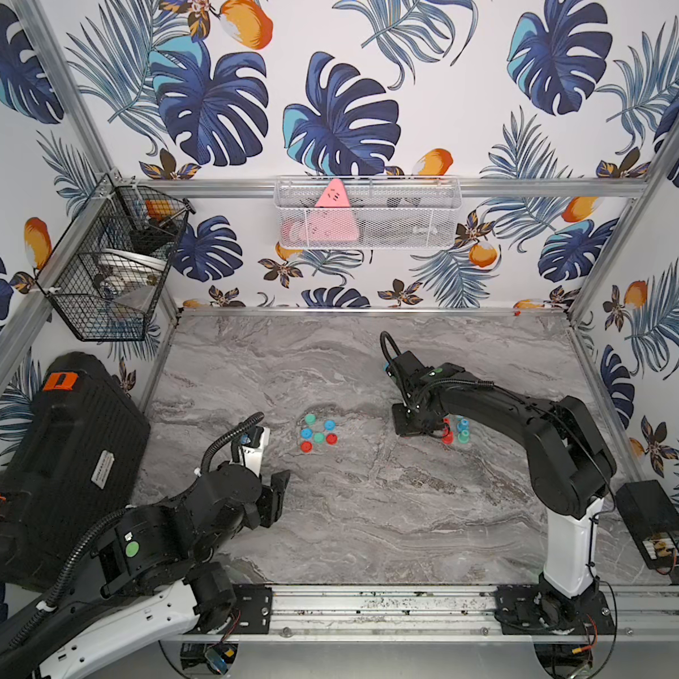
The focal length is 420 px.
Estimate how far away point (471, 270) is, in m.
1.174
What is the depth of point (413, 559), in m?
0.821
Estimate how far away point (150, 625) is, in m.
0.590
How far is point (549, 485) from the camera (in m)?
0.529
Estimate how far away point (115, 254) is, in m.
0.793
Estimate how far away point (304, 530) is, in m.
0.856
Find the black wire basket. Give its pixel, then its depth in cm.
(107, 281), 84.5 cm
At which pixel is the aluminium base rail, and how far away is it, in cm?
(301, 611), 77.3 cm
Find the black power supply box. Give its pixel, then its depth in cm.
(657, 550), 81.3 cm
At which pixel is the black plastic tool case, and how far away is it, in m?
(78, 463), 0.729 m
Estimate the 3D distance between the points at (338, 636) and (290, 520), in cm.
22.4
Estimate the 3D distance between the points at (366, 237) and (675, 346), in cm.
68.4
